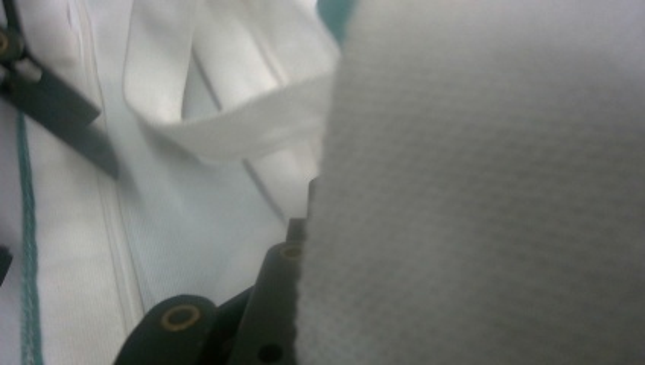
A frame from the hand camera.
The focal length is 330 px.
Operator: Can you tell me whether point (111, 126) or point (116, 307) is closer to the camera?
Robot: point (116, 307)
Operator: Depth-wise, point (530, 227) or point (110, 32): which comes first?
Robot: point (530, 227)
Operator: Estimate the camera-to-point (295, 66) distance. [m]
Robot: approximately 0.151 m
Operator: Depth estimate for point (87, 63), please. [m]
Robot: approximately 0.151 m
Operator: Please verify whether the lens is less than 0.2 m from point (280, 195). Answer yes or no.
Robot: yes
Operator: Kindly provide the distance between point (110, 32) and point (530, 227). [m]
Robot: approximately 0.192 m
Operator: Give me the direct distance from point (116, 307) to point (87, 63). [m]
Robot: approximately 0.114 m
